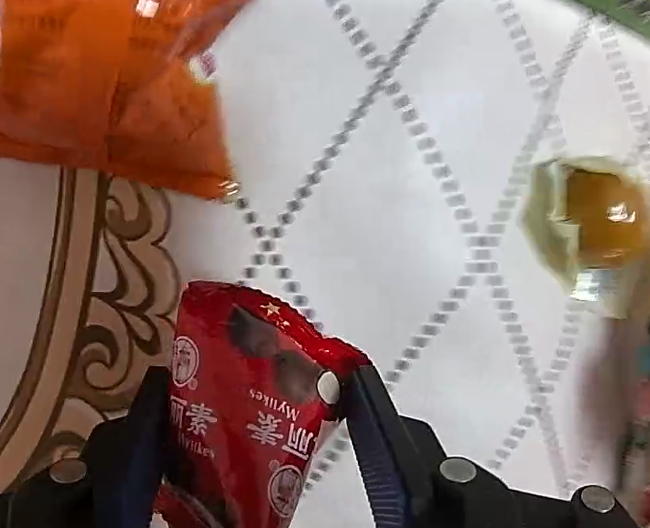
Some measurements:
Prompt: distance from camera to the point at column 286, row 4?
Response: Estimated at 0.12 m.

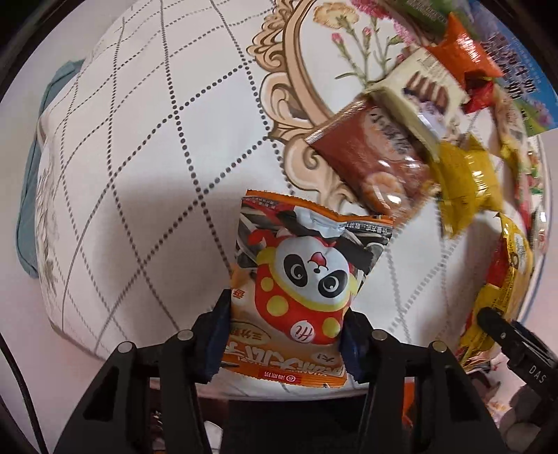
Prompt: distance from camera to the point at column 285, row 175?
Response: Estimated at 0.13 m.

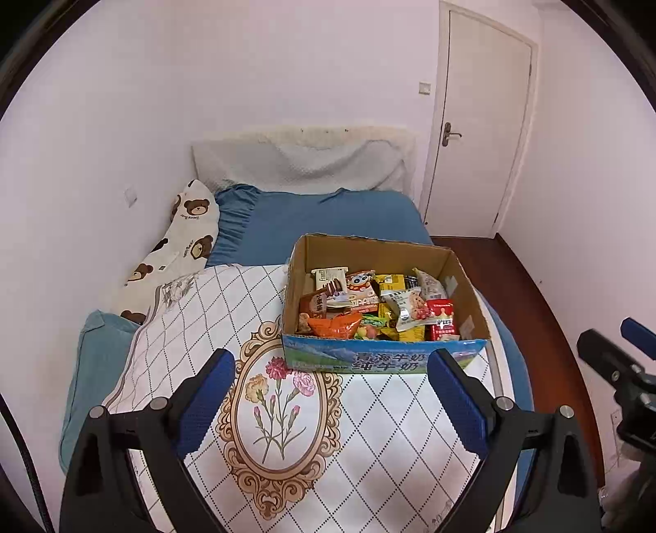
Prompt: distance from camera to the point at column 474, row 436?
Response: Estimated at 0.06 m.

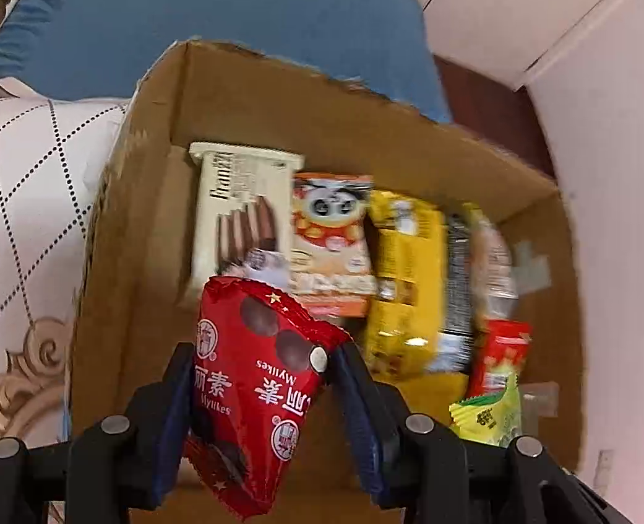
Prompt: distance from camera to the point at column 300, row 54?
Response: Estimated at 0.74 m.

